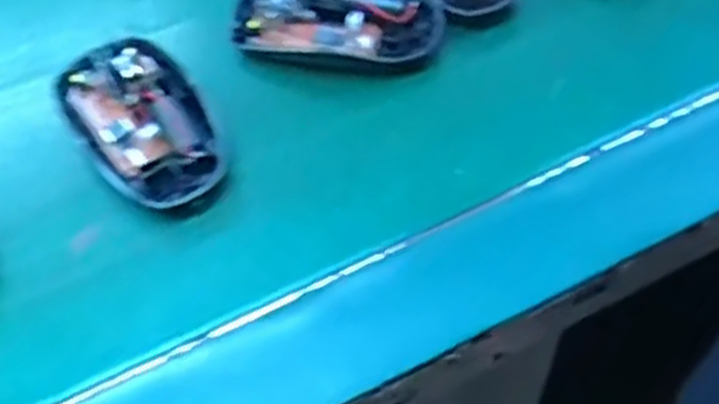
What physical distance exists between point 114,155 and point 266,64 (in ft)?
0.289

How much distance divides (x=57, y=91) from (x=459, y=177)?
0.232m

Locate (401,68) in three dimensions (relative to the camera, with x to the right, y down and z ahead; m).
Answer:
(0.021, -0.066, 0.433)

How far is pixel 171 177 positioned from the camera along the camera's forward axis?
40.2cm

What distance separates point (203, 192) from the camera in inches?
15.73

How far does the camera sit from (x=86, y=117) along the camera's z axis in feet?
1.410

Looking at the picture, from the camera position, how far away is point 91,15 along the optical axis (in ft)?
4.001

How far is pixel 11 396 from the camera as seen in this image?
36.9 cm

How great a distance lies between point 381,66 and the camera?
433 millimetres

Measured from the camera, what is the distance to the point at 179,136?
0.407m

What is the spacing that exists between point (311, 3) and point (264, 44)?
0.111ft

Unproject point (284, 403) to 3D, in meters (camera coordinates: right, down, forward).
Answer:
(-0.029, 0.079, 0.356)

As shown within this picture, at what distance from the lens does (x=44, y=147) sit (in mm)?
429

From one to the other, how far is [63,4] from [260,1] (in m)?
0.832

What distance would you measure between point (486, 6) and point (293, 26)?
0.328 feet

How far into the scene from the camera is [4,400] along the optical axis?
0.368 m

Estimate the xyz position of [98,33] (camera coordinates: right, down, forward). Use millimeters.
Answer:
(-357, -232, 1216)

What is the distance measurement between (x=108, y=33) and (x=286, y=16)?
0.854 metres
